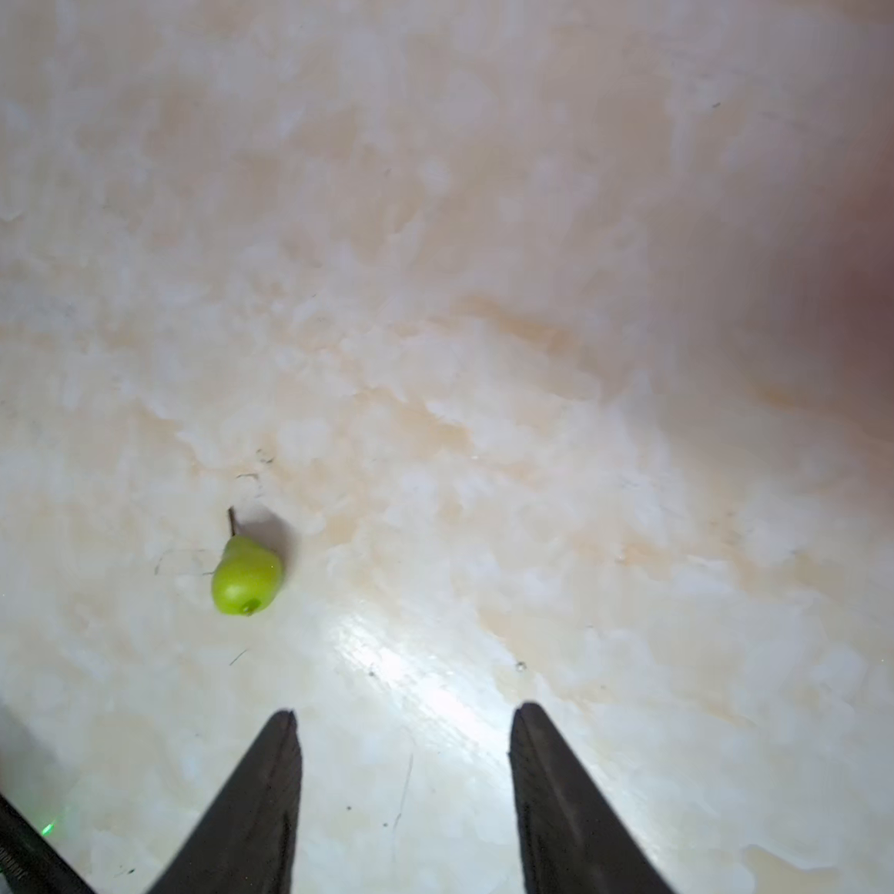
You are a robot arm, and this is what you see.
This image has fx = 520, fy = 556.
Q1. Can you confirm the fruit at pixel (248, 572) lies to the right of the end effector?
A1. nope

Q2. Along the approach vector, what's the offset from the TCP to the fruit at pixel (248, 572)? Use a full sentence.
A2. The along-axis distance from the fingertips to the fruit at pixel (248, 572) works out to 4.5 inches.

